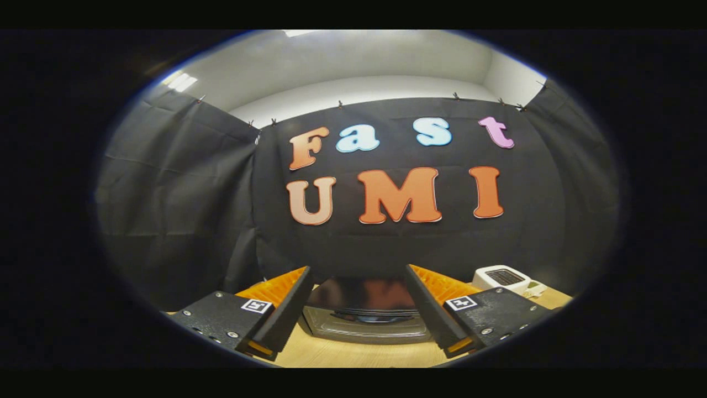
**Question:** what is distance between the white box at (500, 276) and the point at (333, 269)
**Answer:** Roughly 70 cm.

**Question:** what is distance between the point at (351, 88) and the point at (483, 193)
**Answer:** Roughly 165 cm.

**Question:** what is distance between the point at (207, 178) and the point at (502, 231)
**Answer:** Roughly 147 cm.

